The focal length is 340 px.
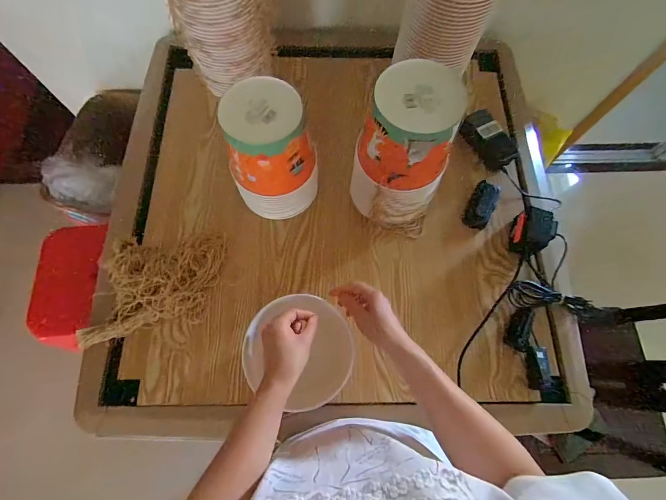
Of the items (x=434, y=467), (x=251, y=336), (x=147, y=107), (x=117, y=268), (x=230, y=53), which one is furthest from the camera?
(x=147, y=107)

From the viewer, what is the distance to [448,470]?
0.302 m

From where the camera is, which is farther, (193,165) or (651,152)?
(651,152)

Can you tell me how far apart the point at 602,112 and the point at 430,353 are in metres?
1.355

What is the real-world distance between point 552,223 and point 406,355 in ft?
1.373

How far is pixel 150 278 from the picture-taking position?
0.617 metres

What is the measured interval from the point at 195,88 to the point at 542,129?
1.142m

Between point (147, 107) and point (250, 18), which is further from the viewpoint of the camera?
point (147, 107)

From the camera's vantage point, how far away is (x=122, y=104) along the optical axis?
103.8cm

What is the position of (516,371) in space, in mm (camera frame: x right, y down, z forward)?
(332, 220, 611)

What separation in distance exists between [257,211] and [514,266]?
52.4 cm

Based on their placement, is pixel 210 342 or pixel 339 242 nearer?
pixel 210 342

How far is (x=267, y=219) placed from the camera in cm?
70.3

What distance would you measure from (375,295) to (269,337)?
15.9 cm

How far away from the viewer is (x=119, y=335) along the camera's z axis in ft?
2.009

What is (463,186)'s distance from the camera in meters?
0.744

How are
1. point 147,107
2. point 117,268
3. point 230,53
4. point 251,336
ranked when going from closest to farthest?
point 251,336 → point 117,268 → point 230,53 → point 147,107

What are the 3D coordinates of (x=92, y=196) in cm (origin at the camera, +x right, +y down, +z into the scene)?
(-69.3, -15.6, 97.4)

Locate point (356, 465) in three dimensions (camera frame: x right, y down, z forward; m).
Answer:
(0.025, 0.226, 0.355)

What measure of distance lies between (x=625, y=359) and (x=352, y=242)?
0.952 metres

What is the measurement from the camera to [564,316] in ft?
2.152

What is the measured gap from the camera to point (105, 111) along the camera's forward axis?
1.013 m

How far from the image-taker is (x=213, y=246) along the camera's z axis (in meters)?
0.670
